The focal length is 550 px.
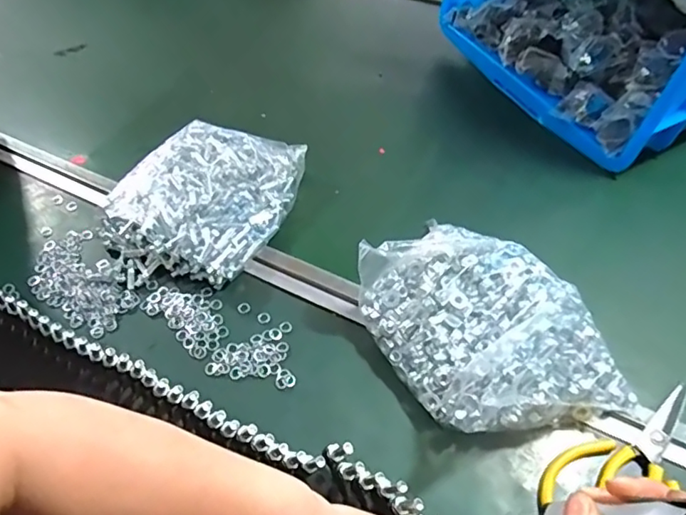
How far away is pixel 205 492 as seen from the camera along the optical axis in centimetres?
33.3

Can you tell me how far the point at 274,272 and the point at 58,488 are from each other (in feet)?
1.107

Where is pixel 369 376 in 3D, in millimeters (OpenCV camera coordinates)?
(24, 113, 524)

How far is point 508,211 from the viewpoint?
66.3 centimetres

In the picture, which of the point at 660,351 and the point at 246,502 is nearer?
the point at 246,502

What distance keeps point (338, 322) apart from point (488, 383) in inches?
6.09

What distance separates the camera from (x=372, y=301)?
1.747ft

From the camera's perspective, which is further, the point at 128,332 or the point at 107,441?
the point at 128,332

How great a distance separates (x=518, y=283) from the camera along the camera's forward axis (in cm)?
51.6

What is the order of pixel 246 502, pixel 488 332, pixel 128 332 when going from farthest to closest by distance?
pixel 128 332, pixel 488 332, pixel 246 502

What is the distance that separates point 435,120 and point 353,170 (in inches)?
5.85

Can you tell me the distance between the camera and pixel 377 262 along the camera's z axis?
50.9 centimetres

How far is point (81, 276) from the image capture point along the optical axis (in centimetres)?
57.8

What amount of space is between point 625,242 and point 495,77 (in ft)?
1.084

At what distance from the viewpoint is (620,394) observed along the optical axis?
0.494 meters

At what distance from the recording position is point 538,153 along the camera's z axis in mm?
726

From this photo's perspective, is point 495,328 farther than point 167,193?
No

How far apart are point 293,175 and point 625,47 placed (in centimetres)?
45.3

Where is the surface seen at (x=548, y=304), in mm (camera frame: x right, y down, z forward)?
(184, 42, 508)

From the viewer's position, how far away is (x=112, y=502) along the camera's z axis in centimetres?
29.8

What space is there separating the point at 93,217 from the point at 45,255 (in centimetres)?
6.8

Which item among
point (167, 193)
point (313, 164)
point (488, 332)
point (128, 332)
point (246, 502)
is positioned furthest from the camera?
point (313, 164)

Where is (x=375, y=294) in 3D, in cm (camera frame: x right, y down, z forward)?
(3.0, 3.5, 53.2)
